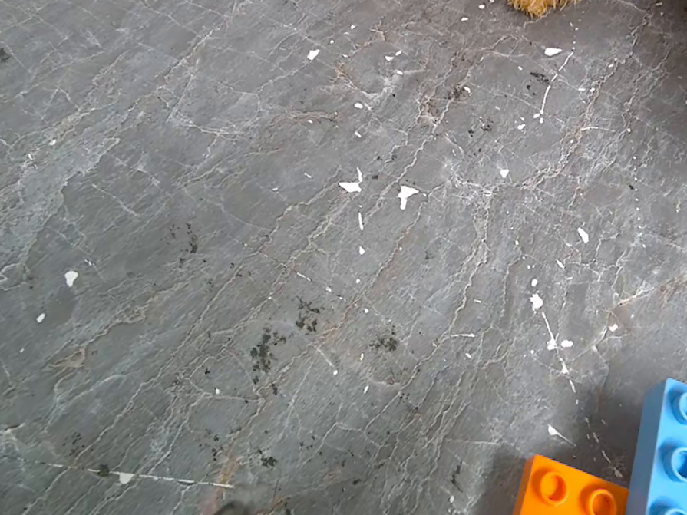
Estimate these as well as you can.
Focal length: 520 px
Which object lies further away from the lens, pixel (x=380, y=447) or pixel (x=248, y=104)?
pixel (x=248, y=104)

Estimate how far from the lens pixel (x=51, y=47) is.
around 29.7 centimetres

At what distance from the camera does pixel (x=104, y=84) appear?
around 28.3 centimetres

Would pixel (x=126, y=399) be farther from the viewpoint than pixel (x=54, y=221)? Write 1 for yes and 0 for no.
0

Measure the straight-line distance from pixel (x=54, y=221) to pixel (x=396, y=427).
around 16.3 centimetres

What depth would a depth sensor at the camera report for pixel (x=396, y=427)?
around 19.4 centimetres

